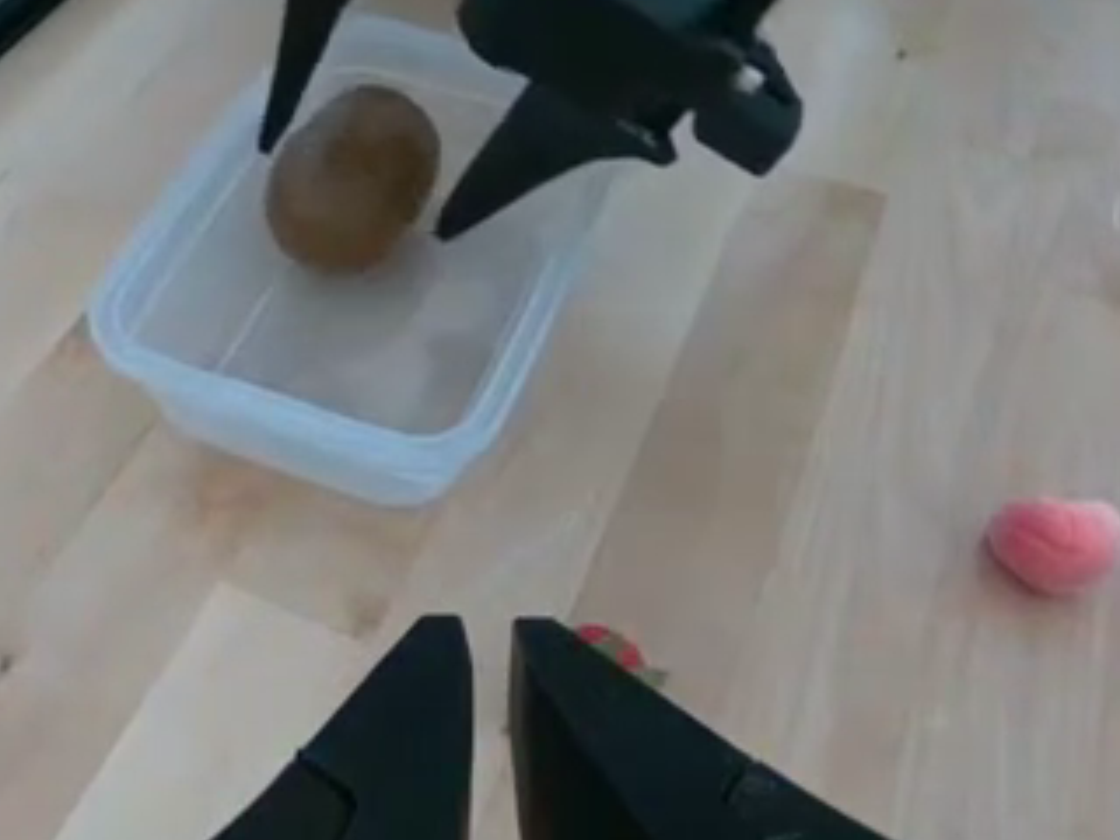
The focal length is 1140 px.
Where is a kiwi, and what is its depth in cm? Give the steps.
Position in the image: (358, 159)
Edge pixels: (285, 250), (421, 114)
Apparent size = sqrt((421 - 285)^2 + (250 - 114)^2) = 192 px
Actual size ≈ 6.2 cm
Distance = focal length * actual size / apparent size = 1140 * 6.2 / 192 = 36.8 cm
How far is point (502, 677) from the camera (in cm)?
30.6
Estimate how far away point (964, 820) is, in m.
0.285
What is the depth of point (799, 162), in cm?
42.9
